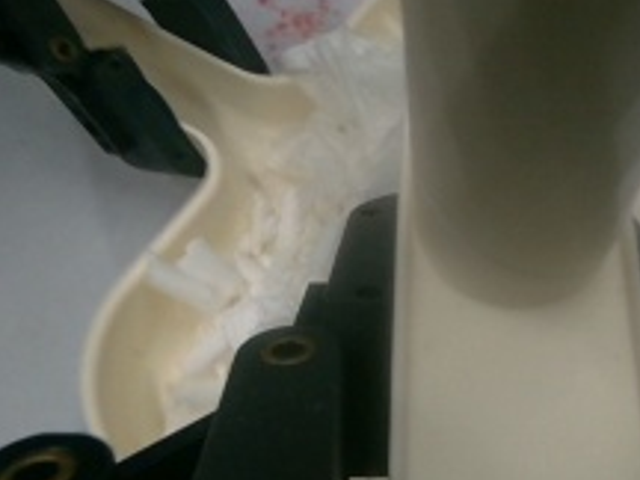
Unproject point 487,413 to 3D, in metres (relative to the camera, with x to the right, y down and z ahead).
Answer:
(0.019, 0.019, 0.070)

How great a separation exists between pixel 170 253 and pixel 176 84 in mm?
53

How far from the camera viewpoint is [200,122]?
18.5 cm

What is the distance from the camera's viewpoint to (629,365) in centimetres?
6.9

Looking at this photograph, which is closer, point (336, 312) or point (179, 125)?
point (336, 312)

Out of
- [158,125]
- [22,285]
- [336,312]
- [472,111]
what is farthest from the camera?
[22,285]

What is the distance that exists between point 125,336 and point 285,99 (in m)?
0.076

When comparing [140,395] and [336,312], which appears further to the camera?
[140,395]

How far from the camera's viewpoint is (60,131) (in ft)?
0.741

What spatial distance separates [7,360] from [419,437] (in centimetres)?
15.0

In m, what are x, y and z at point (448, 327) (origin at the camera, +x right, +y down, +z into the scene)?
(0.016, 0.011, 0.077)

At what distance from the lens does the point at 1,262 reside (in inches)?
8.03

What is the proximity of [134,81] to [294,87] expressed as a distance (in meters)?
0.041

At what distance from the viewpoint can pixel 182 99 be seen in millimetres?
188

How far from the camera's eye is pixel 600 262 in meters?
0.076

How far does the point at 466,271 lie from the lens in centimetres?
7.7

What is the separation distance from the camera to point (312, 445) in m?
0.061
